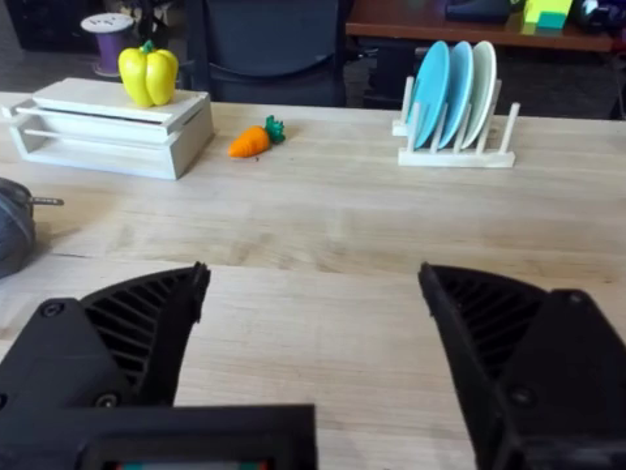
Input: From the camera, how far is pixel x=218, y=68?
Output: roughly 126.6 cm
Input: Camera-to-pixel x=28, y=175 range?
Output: roughly 50.3 cm
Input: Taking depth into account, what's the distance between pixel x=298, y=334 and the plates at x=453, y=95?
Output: roughly 30.3 cm
